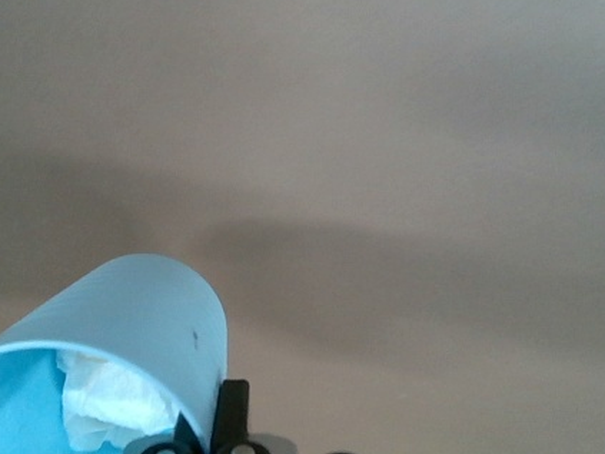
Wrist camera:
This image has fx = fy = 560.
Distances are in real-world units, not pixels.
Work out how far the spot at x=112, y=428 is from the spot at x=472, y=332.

Approximately 187 mm

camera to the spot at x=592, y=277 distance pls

Approximately 276 mm

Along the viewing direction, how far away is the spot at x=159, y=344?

Approximately 135 mm

